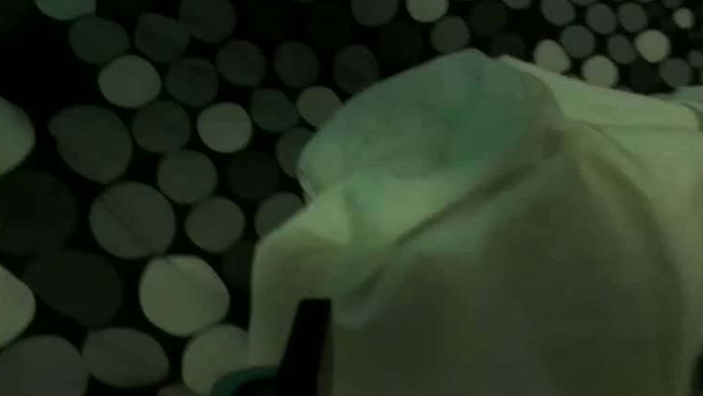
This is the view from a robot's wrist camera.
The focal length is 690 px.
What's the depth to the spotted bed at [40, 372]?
roughly 0.350 meters
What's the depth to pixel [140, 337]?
roughly 0.358 meters
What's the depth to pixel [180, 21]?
roughly 0.398 meters
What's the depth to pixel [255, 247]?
roughly 0.383 meters
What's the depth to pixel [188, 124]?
roughly 0.387 meters
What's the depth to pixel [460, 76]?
roughly 0.366 meters
